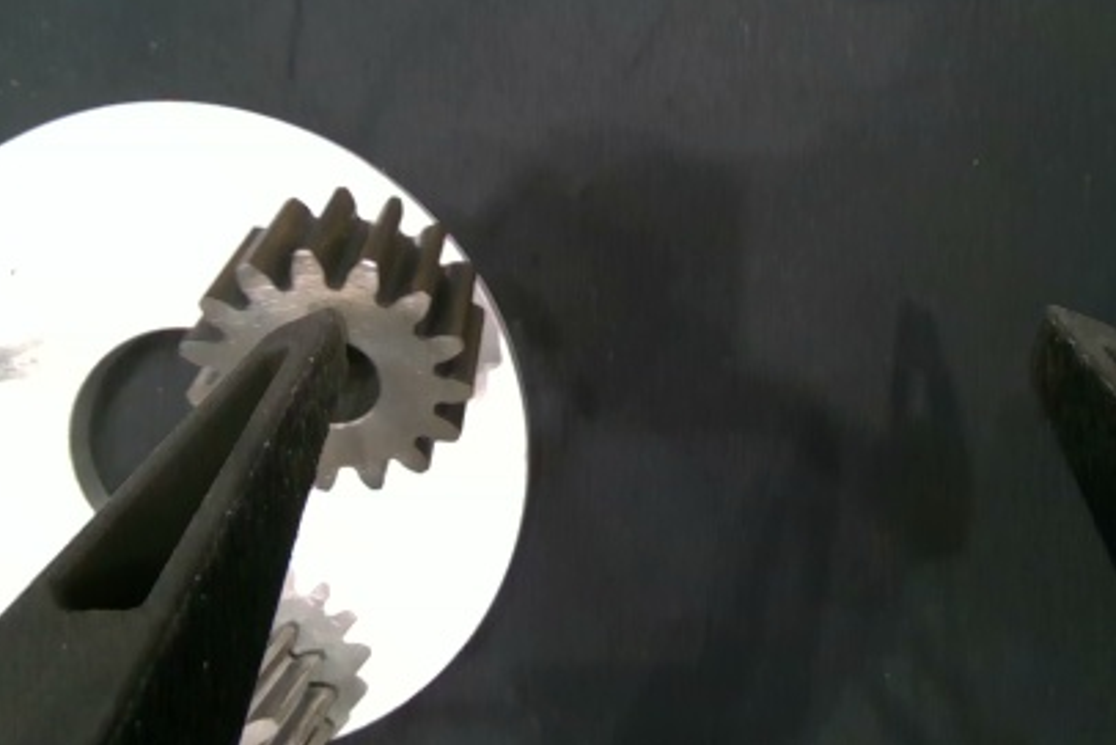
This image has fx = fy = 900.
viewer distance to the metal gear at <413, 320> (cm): 12.2
